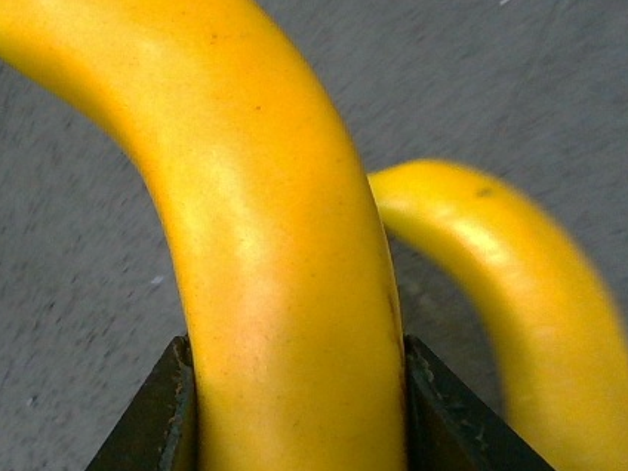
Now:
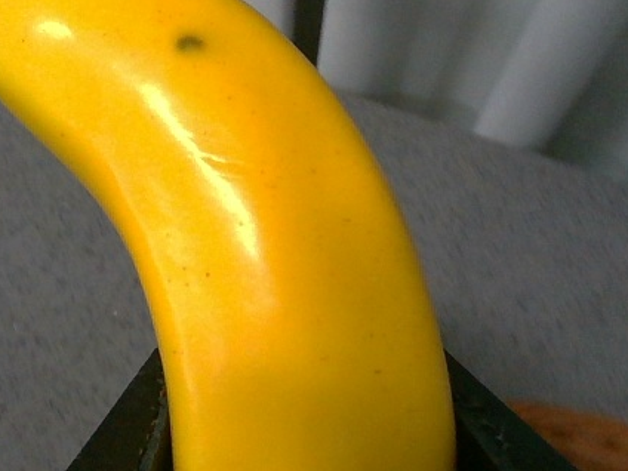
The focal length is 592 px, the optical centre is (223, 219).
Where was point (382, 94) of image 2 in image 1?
out of view
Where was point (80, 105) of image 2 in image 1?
moved
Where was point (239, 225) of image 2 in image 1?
moved
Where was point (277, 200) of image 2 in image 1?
moved
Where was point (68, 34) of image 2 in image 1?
moved
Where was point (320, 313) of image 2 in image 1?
moved
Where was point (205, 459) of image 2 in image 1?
moved
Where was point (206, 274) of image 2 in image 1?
moved
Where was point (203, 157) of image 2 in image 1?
moved
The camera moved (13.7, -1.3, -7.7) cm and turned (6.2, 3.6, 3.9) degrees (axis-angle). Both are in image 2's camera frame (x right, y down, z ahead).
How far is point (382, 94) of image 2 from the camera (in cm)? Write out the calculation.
Same point in image 1: out of view, so can't triangulate
Estimated depth ≈ 41.4 cm
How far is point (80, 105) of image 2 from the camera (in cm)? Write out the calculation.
Same point in image 1: it moved, so can't triangulate
Estimated depth ≈ 7.8 cm
